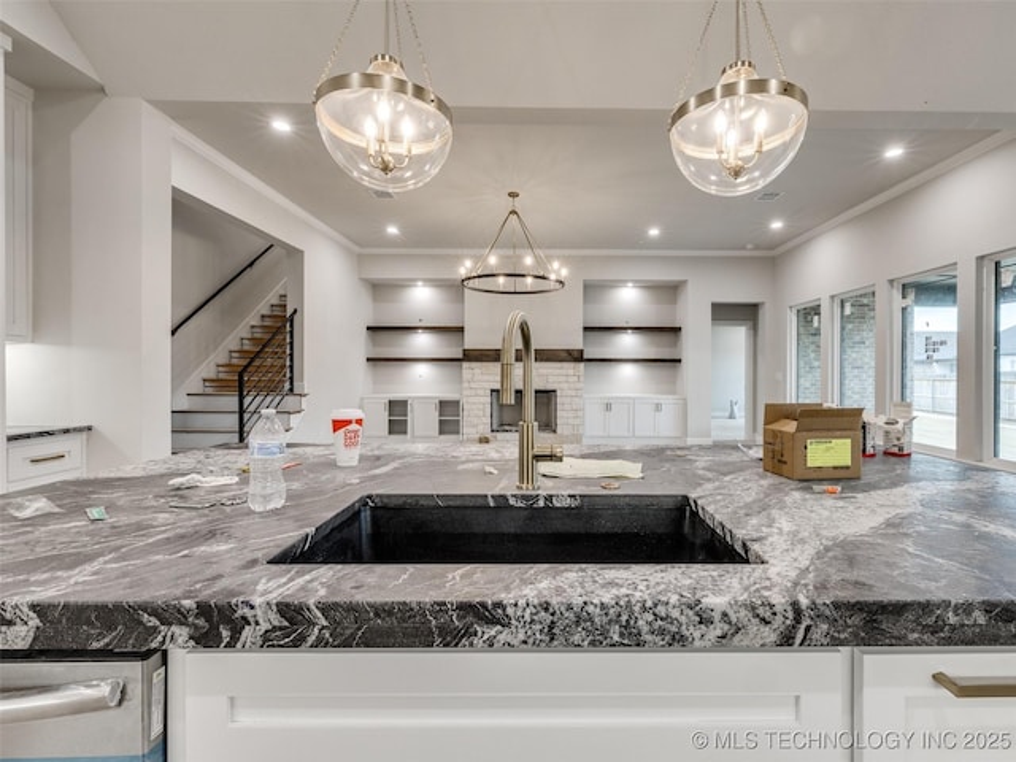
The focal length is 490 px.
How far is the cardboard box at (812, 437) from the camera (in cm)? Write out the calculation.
Opposite edges: (762, 442), (862, 442)
Physical span: about 28.7 cm
Span in the image = 862 - 762 = 100 px
Distance from the camera = focal length * physical span / span in the image = 490 * 28.7 / 100 = 140.6 cm
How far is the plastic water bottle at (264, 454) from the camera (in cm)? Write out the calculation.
Opposite edges: (267, 408), (266, 511)
Physical span: about 23.5 cm
Span in the image = sqrt((267 - 266)^2 + (511 - 408)^2) = 103 px
Distance from the camera = focal length * physical span / span in the image = 490 * 23.5 / 103 = 111.8 cm
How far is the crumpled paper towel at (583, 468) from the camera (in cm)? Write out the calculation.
Opposite edges: (537, 468), (642, 468)
Physical span: about 31.5 cm
Span in the image = 642 - 537 = 105 px
Distance from the camera = focal length * physical span / span in the image = 490 * 31.5 / 105 = 147.0 cm
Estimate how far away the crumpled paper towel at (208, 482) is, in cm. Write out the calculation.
Opposite edges: (168, 483), (239, 477)
Physical span: about 19.3 cm
Span in the image = sqrt((239 - 168)^2 + (483 - 477)^2) = 71 px
Distance from the camera = focal length * physical span / span in the image = 490 * 19.3 / 71 = 133.2 cm
